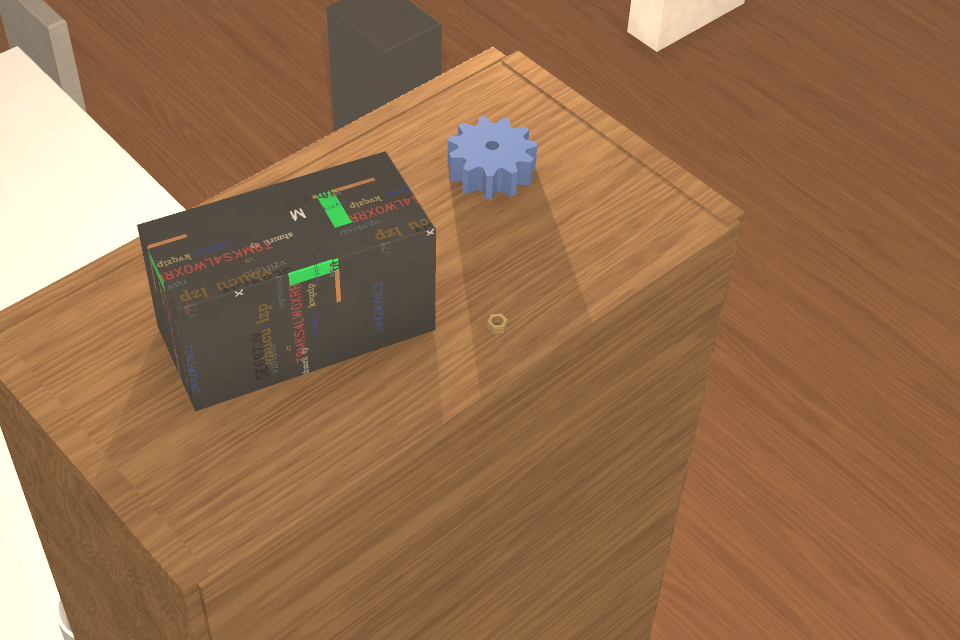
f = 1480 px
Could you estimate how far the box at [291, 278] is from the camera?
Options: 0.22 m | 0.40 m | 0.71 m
0.71 m
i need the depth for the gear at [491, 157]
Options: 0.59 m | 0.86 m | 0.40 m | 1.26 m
0.86 m
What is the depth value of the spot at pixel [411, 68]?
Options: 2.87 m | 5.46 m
2.87 m
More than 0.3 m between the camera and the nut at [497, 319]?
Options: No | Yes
Yes
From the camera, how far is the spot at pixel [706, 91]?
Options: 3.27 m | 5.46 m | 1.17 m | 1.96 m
3.27 m
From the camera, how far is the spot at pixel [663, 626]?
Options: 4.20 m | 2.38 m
2.38 m
